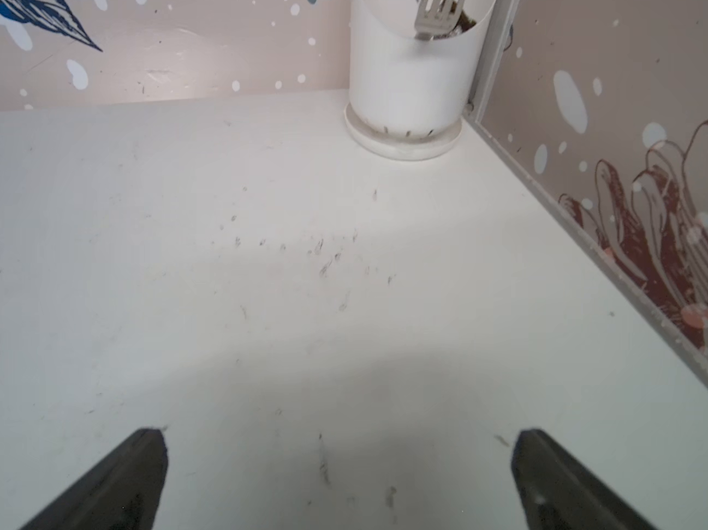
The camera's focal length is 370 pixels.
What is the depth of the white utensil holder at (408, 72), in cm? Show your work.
Physical size ~ 10.8 cm
Edge pixels: (350, 33), (484, 38)
Size in pixels = sqrt((484 - 350)**2 + (38 - 33)**2) = 134 px
Distance from the camera = focal length * physical size / size in pixels = 370 * 10.8 / 134 = 29.8 cm
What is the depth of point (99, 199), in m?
0.284
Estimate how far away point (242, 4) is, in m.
0.393
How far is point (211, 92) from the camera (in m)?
0.435
